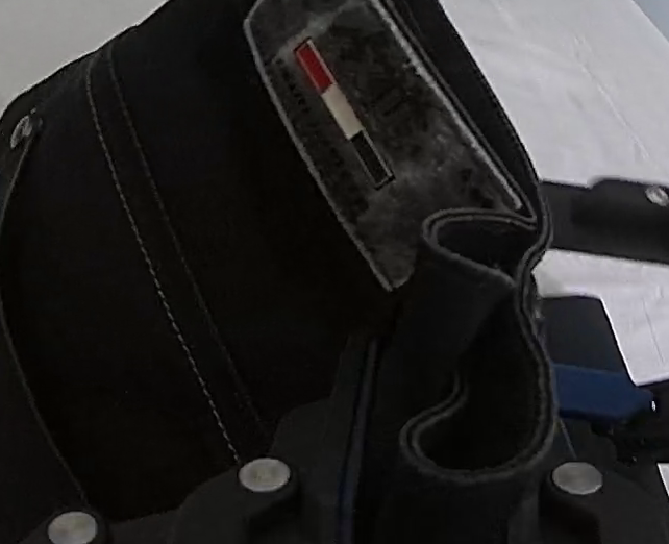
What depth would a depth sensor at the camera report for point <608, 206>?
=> The camera is 13.8 cm from point <608, 206>.
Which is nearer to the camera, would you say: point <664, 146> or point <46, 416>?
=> The closer one is point <46, 416>.
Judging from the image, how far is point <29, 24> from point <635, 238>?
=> Best guess: 38.8 cm.
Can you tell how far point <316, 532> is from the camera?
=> Roughly 7.6 cm from the viewpoint.
